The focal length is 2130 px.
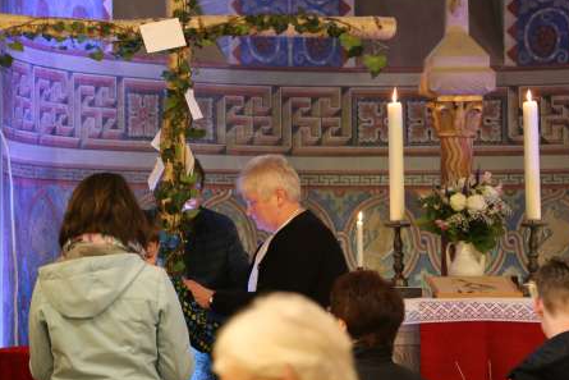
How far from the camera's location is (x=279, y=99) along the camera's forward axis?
13.9m

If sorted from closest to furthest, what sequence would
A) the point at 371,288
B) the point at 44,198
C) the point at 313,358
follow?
the point at 313,358, the point at 371,288, the point at 44,198

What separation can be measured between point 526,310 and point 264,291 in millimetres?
1556

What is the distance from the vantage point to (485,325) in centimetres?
838

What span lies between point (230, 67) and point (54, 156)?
1838mm

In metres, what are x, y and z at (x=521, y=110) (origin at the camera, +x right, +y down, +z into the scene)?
(1.55, -0.52, 13.98)

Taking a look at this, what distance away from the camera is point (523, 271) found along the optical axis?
14.0 metres

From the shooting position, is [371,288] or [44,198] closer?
[371,288]

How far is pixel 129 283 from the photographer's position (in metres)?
5.81

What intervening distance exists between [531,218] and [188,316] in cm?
183

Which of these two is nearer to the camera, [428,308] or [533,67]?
[428,308]

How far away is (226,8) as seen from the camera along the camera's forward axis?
14.0 metres

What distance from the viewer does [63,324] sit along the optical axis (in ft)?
19.2

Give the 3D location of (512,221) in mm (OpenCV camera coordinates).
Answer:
(1480, 208, 13868)

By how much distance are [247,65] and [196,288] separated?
6.49 m

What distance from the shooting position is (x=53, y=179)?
1230cm

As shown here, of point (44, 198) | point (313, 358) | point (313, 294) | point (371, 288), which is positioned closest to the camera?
point (313, 358)

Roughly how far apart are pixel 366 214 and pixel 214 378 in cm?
583

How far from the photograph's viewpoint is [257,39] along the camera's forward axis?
14.0 metres

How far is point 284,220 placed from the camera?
7.29m

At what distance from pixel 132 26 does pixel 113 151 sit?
474 cm

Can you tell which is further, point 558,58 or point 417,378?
point 558,58

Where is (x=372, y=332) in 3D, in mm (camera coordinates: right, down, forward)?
(223, 359, 5387)
